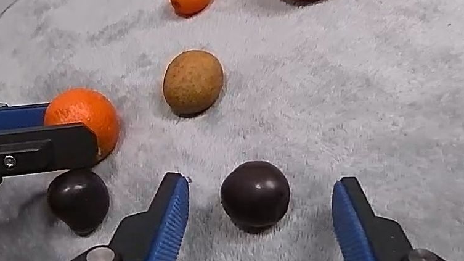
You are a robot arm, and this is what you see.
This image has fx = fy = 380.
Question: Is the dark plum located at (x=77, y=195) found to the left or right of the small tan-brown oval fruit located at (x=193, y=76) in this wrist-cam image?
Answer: Left

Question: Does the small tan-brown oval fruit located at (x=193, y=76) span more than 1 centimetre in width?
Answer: Yes

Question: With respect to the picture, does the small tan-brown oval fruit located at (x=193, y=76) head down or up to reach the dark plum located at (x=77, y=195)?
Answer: Down

